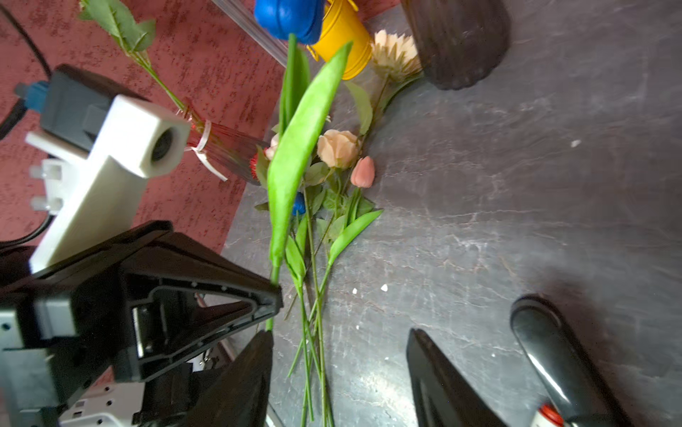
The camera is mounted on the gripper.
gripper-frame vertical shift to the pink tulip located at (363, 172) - Down 3 centimetres
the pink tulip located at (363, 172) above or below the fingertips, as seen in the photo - Above
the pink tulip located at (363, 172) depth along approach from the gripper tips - 28 centimetres
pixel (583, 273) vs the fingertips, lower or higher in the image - Higher
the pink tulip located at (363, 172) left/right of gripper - Right
